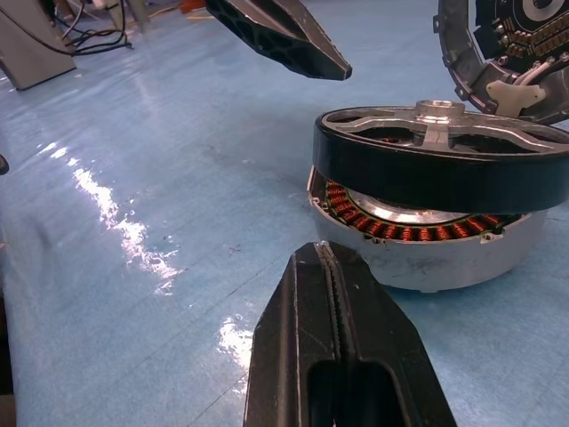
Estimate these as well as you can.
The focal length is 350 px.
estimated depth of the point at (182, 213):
221 millimeters
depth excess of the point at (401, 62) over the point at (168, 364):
176 millimeters
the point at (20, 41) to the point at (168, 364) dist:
743 millimeters
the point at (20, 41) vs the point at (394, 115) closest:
the point at (394, 115)
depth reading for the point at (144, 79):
508 millimeters
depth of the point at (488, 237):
112 millimeters
